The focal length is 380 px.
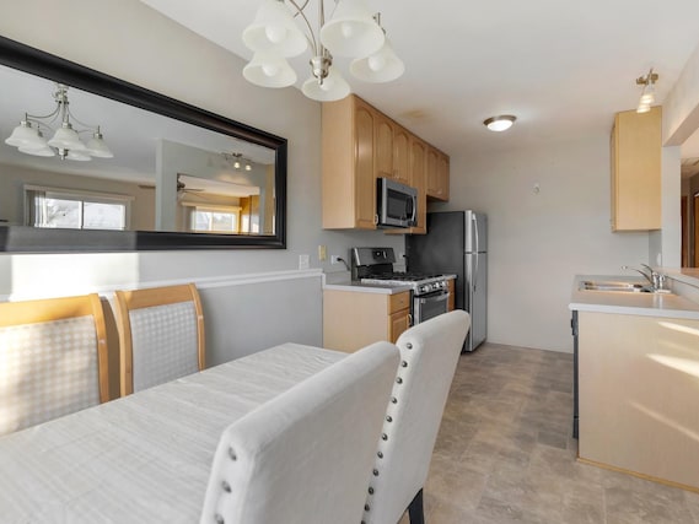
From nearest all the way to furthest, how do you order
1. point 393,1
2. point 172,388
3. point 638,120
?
1. point 172,388
2. point 393,1
3. point 638,120

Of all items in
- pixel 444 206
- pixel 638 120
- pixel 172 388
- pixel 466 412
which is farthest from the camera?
pixel 444 206

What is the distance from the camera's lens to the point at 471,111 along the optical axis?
3.20m

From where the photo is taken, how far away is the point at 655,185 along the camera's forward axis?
9.93ft

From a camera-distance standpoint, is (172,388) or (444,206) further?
(444,206)

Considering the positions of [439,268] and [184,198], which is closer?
[184,198]

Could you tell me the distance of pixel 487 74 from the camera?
2.54 meters

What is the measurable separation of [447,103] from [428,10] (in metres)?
1.25

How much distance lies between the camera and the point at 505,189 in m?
4.42

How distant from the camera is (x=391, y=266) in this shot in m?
3.99

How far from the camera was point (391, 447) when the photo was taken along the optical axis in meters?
0.97

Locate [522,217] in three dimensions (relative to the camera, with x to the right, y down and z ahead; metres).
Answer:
(1.96, -0.50, 4.34)

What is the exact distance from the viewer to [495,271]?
177 inches

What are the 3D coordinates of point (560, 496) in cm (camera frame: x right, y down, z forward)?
(97, 108, 176)

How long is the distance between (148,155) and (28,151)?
0.48 metres

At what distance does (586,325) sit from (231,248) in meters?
2.01

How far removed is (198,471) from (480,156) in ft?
14.9

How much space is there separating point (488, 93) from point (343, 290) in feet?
6.01

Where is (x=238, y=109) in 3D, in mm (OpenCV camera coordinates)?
(-674, -926, 2298)

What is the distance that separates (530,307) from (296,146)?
3.17 meters

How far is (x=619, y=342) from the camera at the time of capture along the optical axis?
1948 mm

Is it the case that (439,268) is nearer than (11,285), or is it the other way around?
(11,285)

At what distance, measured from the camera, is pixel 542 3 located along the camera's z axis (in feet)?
5.96
